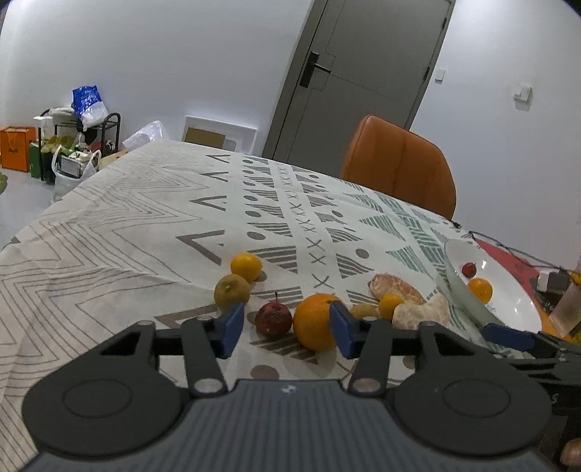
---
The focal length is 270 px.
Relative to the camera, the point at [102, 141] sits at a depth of 1.3 m.
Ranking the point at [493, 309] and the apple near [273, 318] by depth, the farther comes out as the point at [493, 309].
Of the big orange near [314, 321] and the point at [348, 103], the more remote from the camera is the point at [348, 103].
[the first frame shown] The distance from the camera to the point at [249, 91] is 1.4 m.
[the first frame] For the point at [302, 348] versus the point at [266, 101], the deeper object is the point at [266, 101].
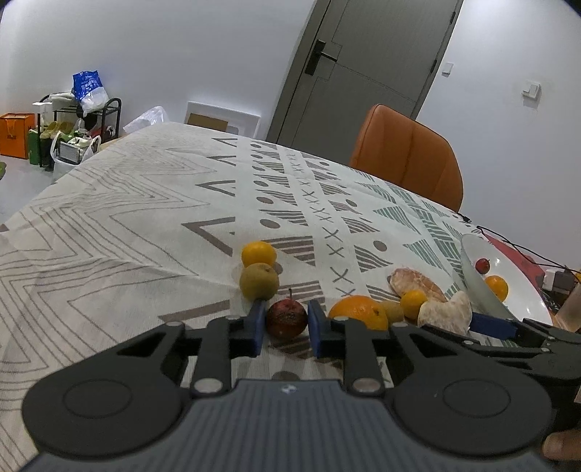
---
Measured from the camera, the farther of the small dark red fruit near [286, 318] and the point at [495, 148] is the point at [495, 148].
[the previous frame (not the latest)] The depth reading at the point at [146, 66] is 1.2 m.
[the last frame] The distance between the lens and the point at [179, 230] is 0.2 m.
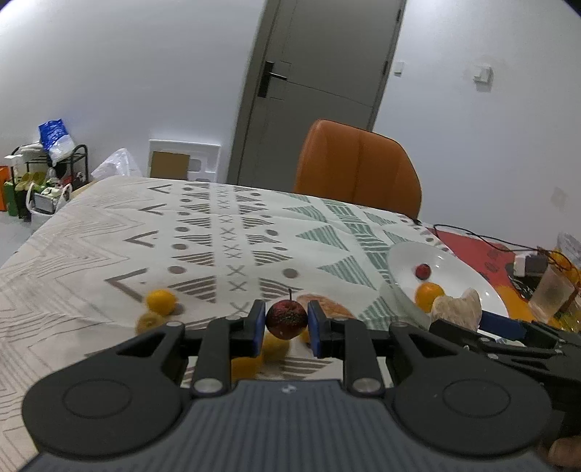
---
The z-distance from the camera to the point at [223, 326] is 0.1 m.
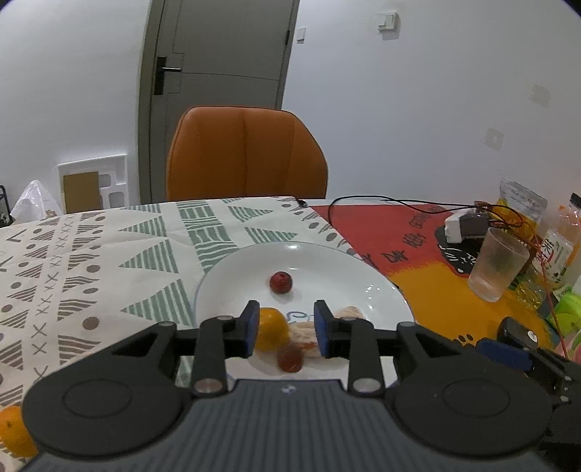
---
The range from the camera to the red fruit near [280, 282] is 0.3 m.
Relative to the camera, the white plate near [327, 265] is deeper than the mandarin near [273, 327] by 0.1 m.
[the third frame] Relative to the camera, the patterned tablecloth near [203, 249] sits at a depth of 0.3 m.
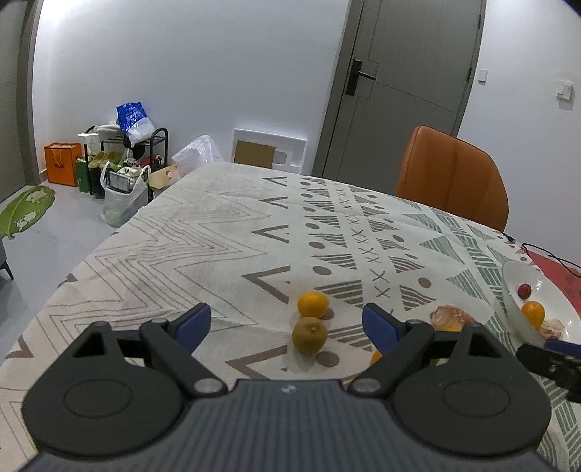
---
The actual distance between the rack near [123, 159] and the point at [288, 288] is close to 1.7 m.
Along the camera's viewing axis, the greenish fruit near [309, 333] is 0.2 m out.
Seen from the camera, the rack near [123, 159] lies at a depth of 1.4 m.
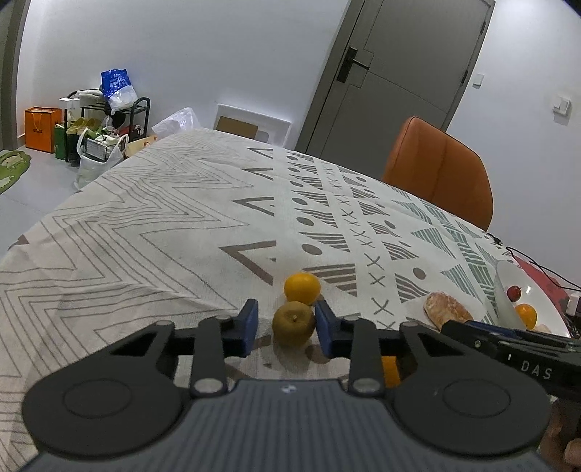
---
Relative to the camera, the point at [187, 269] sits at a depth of 0.2 m.
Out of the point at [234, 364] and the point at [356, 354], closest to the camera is the point at [356, 354].
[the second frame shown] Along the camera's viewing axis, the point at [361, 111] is 1.5 m out.
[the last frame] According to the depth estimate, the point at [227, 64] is 1.3 m from the camera.
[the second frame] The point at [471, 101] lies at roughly 1.1 m from the camera.
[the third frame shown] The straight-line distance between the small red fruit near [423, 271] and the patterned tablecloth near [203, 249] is 0.3 m.
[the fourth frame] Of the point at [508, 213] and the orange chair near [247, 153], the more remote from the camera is the orange chair near [247, 153].
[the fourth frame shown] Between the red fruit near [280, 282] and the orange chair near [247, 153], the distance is 0.6 m.
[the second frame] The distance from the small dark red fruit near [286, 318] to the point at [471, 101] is 1.6 m.
